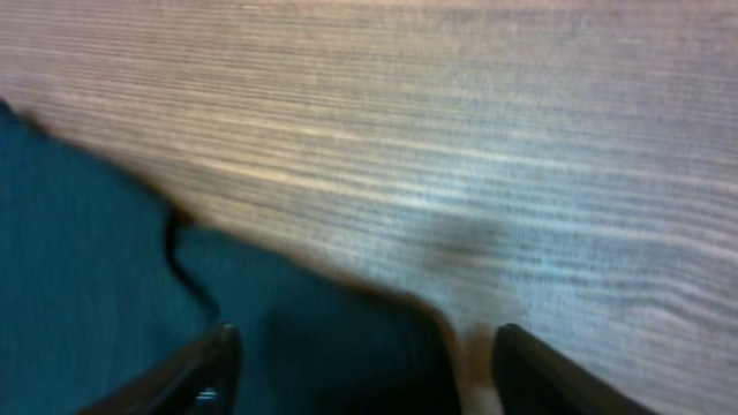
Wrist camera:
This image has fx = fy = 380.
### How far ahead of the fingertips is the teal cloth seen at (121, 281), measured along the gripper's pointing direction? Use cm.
5.5 cm.

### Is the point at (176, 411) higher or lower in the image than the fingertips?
Lower.

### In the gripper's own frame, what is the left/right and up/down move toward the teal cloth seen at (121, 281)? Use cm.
Left by 10.2 cm, down by 2.2 cm.

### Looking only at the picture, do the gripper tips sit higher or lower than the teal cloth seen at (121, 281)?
Lower.

